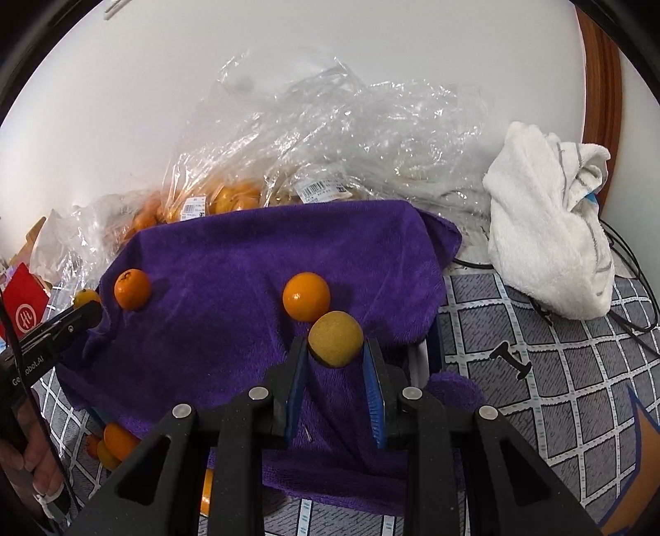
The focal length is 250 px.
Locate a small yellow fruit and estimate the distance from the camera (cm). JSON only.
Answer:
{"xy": [335, 338], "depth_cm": 11.2}

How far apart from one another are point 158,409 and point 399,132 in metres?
0.352

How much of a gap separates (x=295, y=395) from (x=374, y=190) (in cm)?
21.3

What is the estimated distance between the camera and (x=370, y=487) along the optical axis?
0.073 metres

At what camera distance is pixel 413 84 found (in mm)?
198

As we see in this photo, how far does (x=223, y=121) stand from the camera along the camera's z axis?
281 mm

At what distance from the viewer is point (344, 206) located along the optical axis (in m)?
0.214

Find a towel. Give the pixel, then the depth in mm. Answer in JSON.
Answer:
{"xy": [247, 256], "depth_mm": 232}

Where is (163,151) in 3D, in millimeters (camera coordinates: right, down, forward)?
(-305, -229, 333)

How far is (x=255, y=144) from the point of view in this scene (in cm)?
29.6

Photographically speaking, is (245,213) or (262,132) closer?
(245,213)

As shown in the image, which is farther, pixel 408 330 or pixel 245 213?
pixel 245 213

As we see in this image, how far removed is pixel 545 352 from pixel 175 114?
1.774ft

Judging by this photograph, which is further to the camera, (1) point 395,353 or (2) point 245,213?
(2) point 245,213

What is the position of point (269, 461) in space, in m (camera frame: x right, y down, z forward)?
(-0.034, 0.094, 0.105)

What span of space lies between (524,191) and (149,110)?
532mm

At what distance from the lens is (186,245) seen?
248 millimetres

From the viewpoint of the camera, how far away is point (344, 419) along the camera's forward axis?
12.1 centimetres

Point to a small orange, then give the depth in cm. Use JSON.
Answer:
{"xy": [306, 296], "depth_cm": 15.8}

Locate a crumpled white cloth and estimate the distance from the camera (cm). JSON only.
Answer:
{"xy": [548, 230], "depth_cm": 12.6}

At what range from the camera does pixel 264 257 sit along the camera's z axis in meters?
0.225
